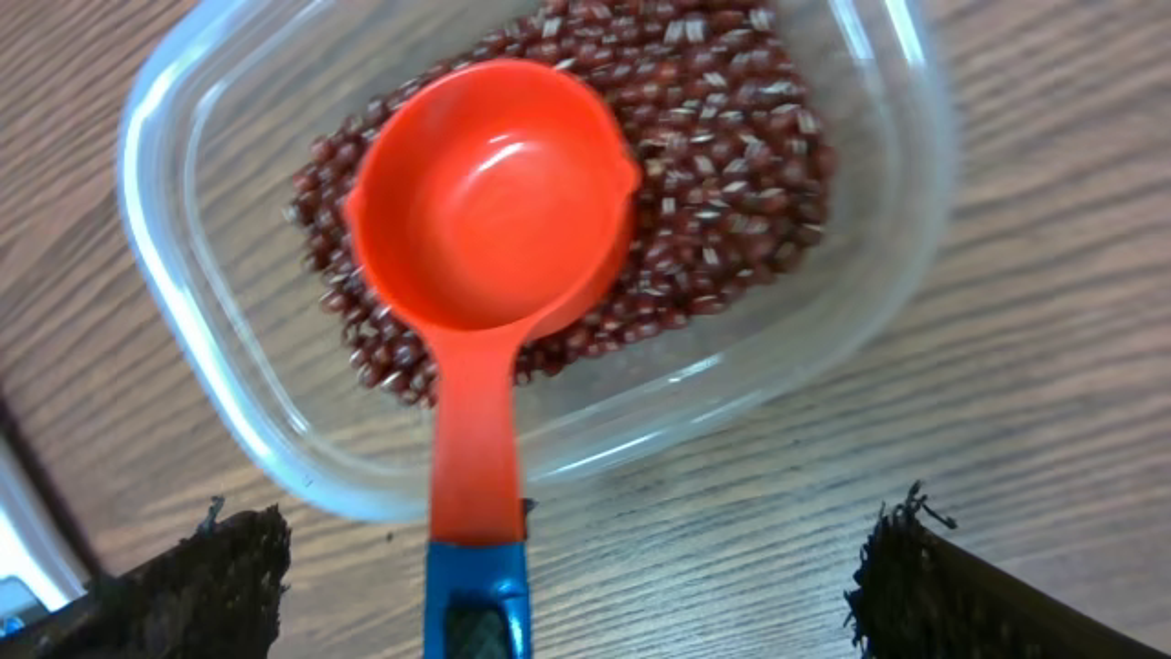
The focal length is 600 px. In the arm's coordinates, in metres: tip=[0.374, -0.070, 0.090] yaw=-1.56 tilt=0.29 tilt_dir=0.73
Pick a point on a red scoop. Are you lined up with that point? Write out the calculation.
Red scoop: pixel (489, 200)
Spot straight below the gripper: (641, 375)
Error right in the picture ≈ -0.037 m
Error up in the picture ≈ 0.053 m
Picture right, in the arm's axes = (cos(yaw), sin(yaw)) = (cos(-1.56), sin(-1.56)) = (0.011, -1.000)
Picture up, in the arm's axes = (-sin(yaw), cos(yaw)) = (1.000, 0.011)
Move = error right · picture right + error up · picture up = -0.037 · (0.011, -1.000) + 0.053 · (1.000, 0.011) = (0.053, 0.038) m
New position = tip + move = (0.374, -0.070) + (0.053, 0.038) = (0.427, -0.032) m
Length of the move = √(0.053² + 0.038²) = 0.065 m
Lined up (within 0.02 m)? 0.065 ≥ 0.02, so no
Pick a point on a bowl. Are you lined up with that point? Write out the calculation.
Bowl: pixel (266, 66)
Spot straight below the gripper: (641, 375)
Error right in the picture ≈ -0.128 m
Error up in the picture ≈ 0.096 m
Picture right, in the arm's axes = (cos(yaw), sin(yaw)) = (cos(-1.56), sin(-1.56)) = (0.011, -1.000)
Picture up, in the arm's axes = (-sin(yaw), cos(yaw)) = (1.000, 0.011)
Move = error right · picture right + error up · picture up = -0.128 · (0.011, -1.000) + 0.096 · (1.000, 0.011) = (0.095, 0.129) m
New position = tip + move = (0.374, -0.070) + (0.095, 0.129) = (0.469, 0.059) m
Length of the move = √(0.095² + 0.129²) = 0.160 m
Lined up (within 0.02 m)? 0.160 ≥ 0.02, so no
